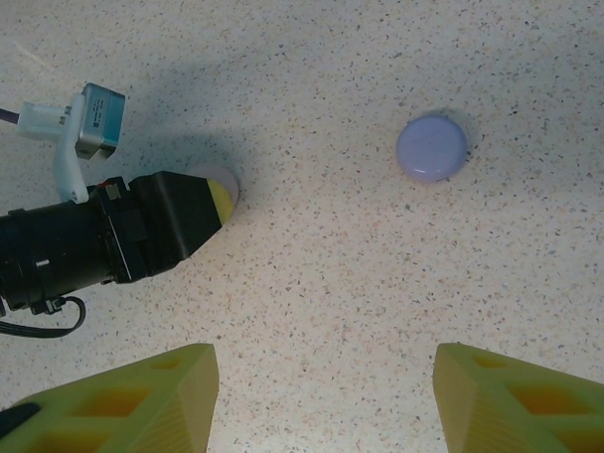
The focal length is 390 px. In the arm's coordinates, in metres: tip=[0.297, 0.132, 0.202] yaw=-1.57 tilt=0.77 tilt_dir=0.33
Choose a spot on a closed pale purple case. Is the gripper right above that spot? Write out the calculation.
Closed pale purple case: at (431, 147)
Spot straight below the gripper: (407, 335)
Gap right in the picture ~ 0.027 m
Gap up in the picture ~ 0.127 m
Picture right, in the arm's axes = (cos(yaw), sin(yaw)) = (cos(-1.57), sin(-1.57)) = (0.001, -1.000)
Picture up, in the arm's axes = (-sin(yaw), cos(yaw)) = (1.000, 0.001)
Move = gap right * picture right + gap up * picture up = 0.027 * (0.001, -1.000) + 0.127 * (1.000, 0.001) = (0.127, -0.027) m
Target = tip + move = (0.297, 0.132) + (0.127, -0.027) = (0.424, 0.105) m
Distance to move = sqrt(0.127**2 + (-0.027)**2) = 0.130 m
Lined up (within 0.02 m)? 0.130 >= 0.02, so no
